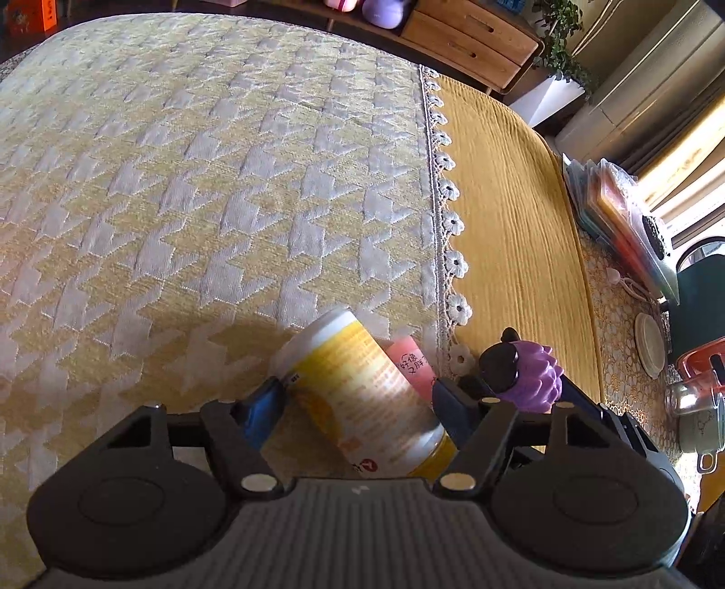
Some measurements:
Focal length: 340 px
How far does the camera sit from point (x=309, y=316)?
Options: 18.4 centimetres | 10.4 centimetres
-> 18.4 centimetres
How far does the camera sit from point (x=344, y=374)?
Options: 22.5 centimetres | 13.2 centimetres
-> 13.2 centimetres
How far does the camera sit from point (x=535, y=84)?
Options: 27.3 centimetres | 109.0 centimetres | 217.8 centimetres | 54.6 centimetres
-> 109.0 centimetres
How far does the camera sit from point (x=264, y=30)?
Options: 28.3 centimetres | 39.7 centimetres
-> 28.3 centimetres
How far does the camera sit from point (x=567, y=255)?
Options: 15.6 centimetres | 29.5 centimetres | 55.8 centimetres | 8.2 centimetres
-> 29.5 centimetres
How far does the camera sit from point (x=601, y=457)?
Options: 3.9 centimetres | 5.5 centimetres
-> 5.5 centimetres
